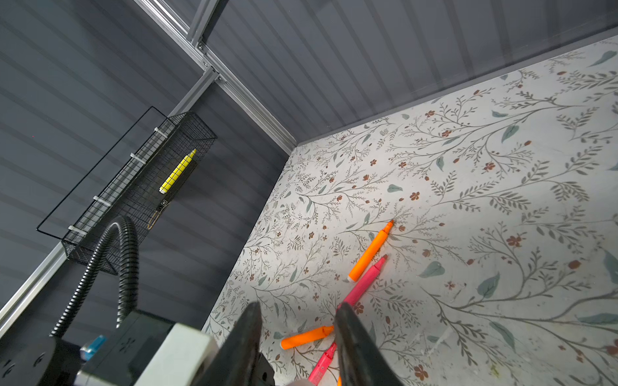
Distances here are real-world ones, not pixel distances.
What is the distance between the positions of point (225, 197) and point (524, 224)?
0.70 m

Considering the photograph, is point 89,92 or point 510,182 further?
point 89,92

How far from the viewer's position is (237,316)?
537 mm

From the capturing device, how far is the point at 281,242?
1.908 feet

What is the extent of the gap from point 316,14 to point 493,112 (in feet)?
1.29

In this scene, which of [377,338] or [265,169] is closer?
[377,338]

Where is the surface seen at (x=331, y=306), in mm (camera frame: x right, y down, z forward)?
(37, 183, 386)

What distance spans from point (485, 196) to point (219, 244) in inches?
26.71

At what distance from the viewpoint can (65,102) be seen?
48.4cm

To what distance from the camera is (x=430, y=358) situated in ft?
0.87

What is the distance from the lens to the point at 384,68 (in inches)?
20.77

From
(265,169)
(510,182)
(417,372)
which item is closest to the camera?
(417,372)

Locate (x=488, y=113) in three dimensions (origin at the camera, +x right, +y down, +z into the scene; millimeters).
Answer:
(302, -126, 386)

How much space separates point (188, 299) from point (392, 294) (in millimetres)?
590

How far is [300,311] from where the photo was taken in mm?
421

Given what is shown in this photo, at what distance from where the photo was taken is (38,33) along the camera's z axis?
0.46 metres

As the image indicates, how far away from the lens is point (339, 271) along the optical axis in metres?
0.41

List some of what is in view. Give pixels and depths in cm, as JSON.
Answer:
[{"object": "pink pen", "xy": [365, 283], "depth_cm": 35.7}, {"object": "yellow marker", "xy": [177, 172], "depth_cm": 49.8}, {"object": "orange pen", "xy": [370, 252], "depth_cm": 37.8}]
